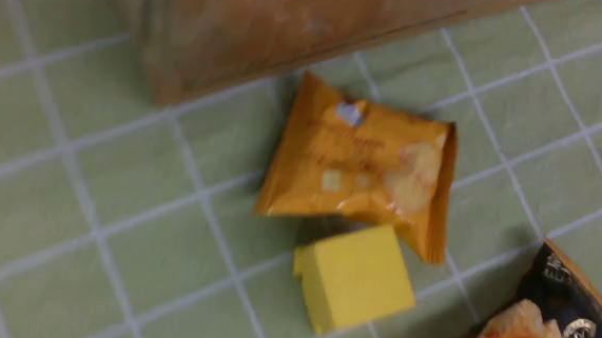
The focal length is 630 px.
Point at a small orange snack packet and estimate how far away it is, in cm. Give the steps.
Position in the image: (361, 174)
Endpoints: (279, 141), (448, 190)
Apparent span = √((448 - 279)² + (190 - 141)²) = 176 px
True span ≈ 7.7 cm
Distance from the camera = focal length · true span / apparent span = 630 · 7.7 / 176 = 27.6 cm
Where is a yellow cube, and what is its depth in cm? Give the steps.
Position in the image: (354, 277)
Endpoints: (303, 293), (404, 262)
Apparent span = √((404 - 303)² + (293 - 262)²) = 106 px
True span ≈ 4.4 cm
Distance from the camera = focal length · true span / apparent span = 630 · 4.4 / 106 = 26.2 cm
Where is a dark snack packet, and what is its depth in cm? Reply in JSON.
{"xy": [533, 327], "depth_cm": 27.4}
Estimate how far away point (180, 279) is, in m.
0.272
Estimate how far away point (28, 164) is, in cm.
27.2
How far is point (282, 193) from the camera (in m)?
0.268
